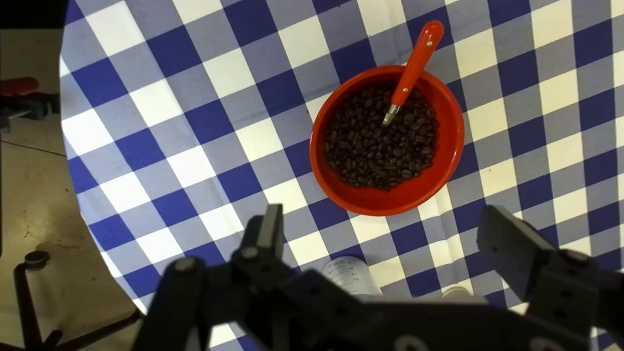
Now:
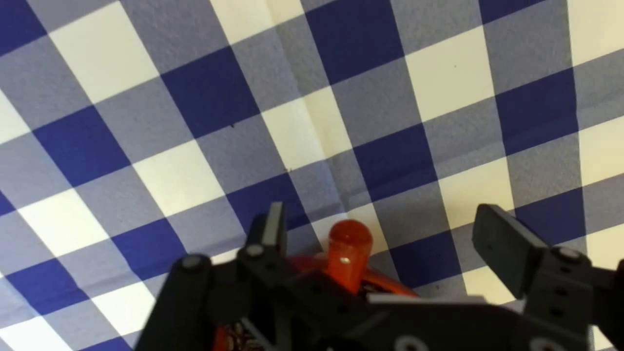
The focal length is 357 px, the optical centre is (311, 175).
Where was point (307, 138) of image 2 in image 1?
[381, 14]
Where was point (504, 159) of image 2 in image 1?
[492, 29]
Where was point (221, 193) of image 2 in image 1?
[327, 51]
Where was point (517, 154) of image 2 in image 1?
[500, 25]
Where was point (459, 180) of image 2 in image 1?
[467, 43]
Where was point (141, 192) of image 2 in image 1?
[280, 51]
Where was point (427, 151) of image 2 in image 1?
[448, 24]
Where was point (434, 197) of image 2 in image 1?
[452, 55]
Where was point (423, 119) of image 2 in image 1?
[446, 2]
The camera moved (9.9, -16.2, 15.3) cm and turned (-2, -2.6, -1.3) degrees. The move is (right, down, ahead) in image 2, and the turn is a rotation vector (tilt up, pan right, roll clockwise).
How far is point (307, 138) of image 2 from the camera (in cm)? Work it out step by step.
Match in image 1: (381, 14)
Lens distortion: small
With the camera's turn undone = (381, 14) rotated by (2, 2.6, 1.3) degrees = (403, -1)
Parallax in y = -1 − 138 = -139 px
Pixels from centre = -1 − 175 = -176 px
Depth = (focal length × move down − pixels from centre × move ahead) / parallax = (357 × (-16.2) − (-176) × 15.3) / (-139) = (-5783.4 − (-2692.8)) / (-139) = -3090.6 / (-139) = 22.2 cm
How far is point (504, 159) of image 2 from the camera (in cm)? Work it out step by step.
Match in image 1: (492, 29)
Lens distortion: small
With the camera's turn undone = (492, 29) rotated by (2, 2.6, 1.3) degrees = (519, 15)
Parallax in y = 15 − 159 = -144 px
Pixels from centre = 15 − 175 = -160 px
Depth = (focal length × move down − pixels from centre × move ahead) / parallax = (357 × (-16.2) − (-160) × 15.3) / (-144) = (-5783.4 − (-2448)) / (-144) = -3335.4 / (-144) = 23.2 cm
